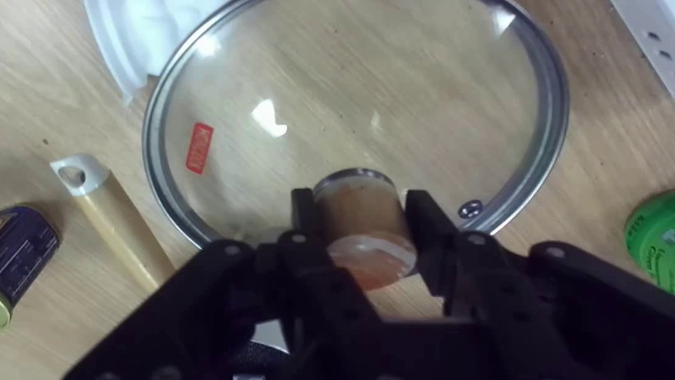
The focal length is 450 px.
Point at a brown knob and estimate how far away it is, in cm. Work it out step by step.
Position in the image: (362, 218)
Opposite edges: (346, 169), (382, 286)
Size in pixels = sqrt((382 - 346)^2 + (286 - 169)^2) = 122 px
Real size: about 4.5 cm
Distance from the camera = focal length * real size / size in pixels = 450 * 4.5 / 122 = 16.6 cm
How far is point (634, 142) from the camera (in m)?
0.307
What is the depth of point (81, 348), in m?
0.439
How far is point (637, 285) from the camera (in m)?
0.106
